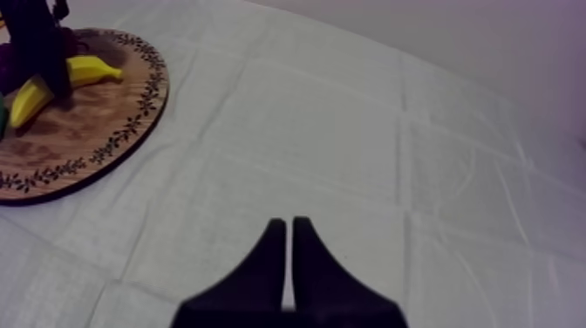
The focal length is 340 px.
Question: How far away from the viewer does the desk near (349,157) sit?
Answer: 38.2 cm.

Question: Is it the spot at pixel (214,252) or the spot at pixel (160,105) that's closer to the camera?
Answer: The spot at pixel (214,252).

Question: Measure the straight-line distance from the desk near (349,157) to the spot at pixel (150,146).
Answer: 21.8 cm.

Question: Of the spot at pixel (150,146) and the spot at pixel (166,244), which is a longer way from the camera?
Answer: The spot at pixel (150,146).

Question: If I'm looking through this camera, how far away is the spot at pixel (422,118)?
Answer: 47.2 cm.

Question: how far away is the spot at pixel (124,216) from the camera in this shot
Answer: 27.1 cm.

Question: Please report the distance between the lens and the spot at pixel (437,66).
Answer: 59.6 cm.

